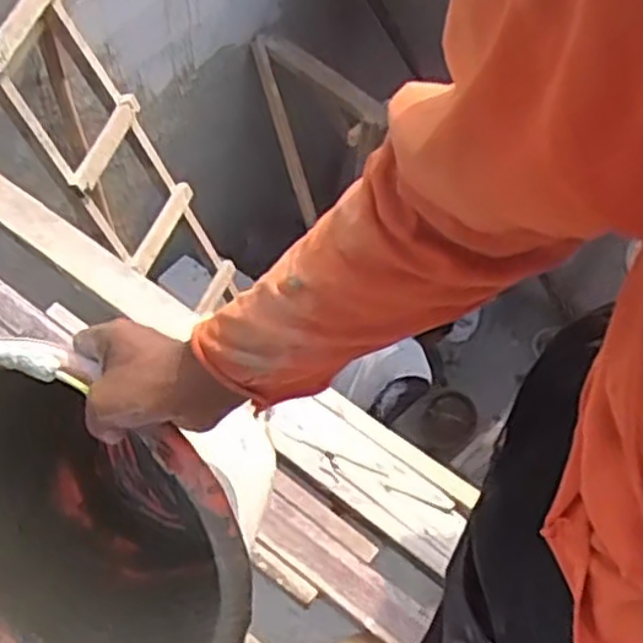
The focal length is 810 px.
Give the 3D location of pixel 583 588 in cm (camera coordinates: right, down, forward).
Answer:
(12.6, 12.8, 39.4)

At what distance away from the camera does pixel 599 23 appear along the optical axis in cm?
20.3

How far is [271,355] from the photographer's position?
46.9 centimetres

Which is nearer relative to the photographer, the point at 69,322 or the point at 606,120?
the point at 606,120

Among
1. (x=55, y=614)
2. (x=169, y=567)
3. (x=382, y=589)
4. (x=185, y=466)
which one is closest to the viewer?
(x=185, y=466)

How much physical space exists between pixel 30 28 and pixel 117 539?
6.461 feet

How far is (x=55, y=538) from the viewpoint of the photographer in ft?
2.265

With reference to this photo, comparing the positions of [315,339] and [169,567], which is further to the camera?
[169,567]

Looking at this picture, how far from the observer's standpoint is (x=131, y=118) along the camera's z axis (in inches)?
99.85

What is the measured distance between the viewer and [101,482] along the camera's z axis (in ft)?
2.572

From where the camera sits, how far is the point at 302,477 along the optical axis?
1.546 metres

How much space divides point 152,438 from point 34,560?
23.1 centimetres

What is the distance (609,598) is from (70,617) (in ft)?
1.515

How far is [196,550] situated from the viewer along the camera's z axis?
2.503ft

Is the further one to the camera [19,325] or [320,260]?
[19,325]

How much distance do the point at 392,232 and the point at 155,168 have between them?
252.9 centimetres

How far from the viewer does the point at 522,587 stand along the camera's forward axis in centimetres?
46.6

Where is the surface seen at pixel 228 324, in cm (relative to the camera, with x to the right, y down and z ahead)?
(-5.4, 0.2, 47.1)

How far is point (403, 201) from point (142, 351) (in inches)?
8.05

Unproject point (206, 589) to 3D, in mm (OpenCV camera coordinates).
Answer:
(-104, 243, 718)

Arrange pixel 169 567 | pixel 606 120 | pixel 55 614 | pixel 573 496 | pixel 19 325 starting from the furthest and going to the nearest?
pixel 19 325
pixel 169 567
pixel 55 614
pixel 573 496
pixel 606 120

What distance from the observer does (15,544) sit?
66.2 centimetres

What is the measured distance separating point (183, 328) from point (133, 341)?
127.5 centimetres
